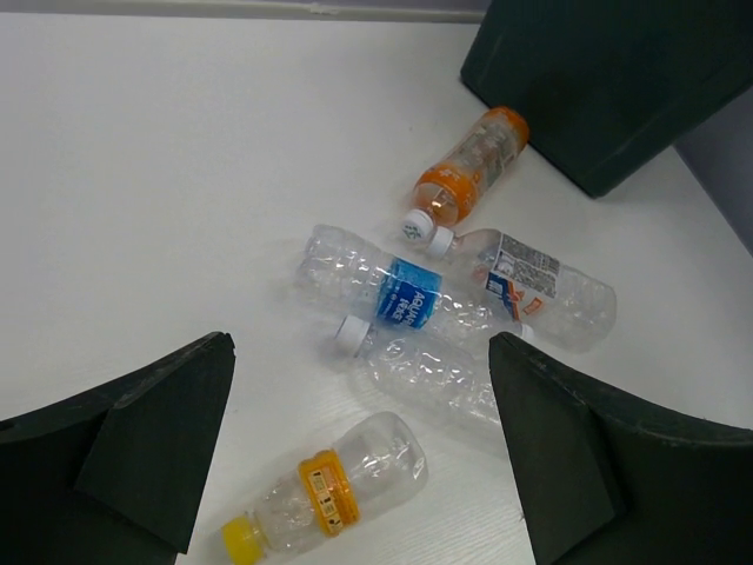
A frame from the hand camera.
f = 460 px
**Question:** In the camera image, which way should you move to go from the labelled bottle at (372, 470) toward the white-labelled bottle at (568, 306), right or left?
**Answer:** right

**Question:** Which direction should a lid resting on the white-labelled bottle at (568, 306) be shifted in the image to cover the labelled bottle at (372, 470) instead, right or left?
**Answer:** left

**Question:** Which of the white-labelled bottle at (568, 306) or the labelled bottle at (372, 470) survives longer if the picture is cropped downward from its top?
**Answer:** the labelled bottle

